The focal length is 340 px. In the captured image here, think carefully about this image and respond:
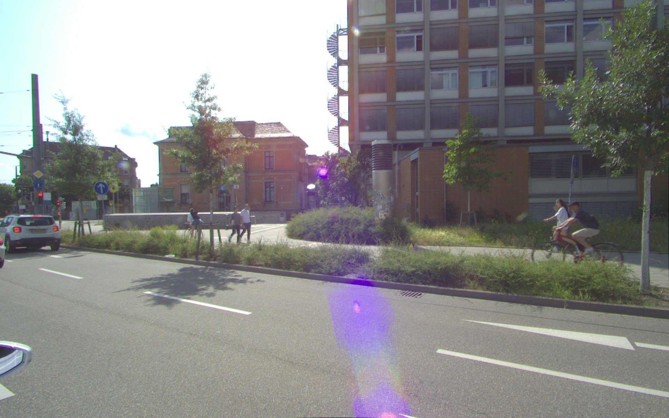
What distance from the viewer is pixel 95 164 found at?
1824cm

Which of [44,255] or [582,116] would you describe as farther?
[44,255]

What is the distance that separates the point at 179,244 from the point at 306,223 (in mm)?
6521

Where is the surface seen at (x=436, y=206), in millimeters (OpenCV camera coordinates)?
(6312, -512, 21209)

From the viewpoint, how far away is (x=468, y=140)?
15.8 metres

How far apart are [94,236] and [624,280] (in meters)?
19.9

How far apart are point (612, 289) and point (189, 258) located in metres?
11.1

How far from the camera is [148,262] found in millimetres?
11312

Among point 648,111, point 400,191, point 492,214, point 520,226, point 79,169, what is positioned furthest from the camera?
point 400,191

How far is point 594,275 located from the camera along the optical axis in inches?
239

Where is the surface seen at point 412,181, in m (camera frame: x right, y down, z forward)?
(5.41, -2.26, 23.86)

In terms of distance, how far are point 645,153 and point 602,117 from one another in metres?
0.93

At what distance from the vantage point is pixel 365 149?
30.3 metres

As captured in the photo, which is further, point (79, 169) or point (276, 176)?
point (276, 176)

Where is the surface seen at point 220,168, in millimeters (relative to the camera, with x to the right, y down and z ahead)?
(-3930, -1545, 11695)

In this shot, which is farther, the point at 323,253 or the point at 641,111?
the point at 323,253

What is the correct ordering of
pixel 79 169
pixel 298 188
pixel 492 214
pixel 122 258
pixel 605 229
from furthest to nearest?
pixel 298 188
pixel 492 214
pixel 79 169
pixel 122 258
pixel 605 229

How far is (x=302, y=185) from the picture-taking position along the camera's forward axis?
49.6m

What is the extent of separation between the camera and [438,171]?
21.1 metres

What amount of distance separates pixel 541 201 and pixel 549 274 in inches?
636

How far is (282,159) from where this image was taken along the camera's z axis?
4660cm

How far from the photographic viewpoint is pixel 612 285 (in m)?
5.96

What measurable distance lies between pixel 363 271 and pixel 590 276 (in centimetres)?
443
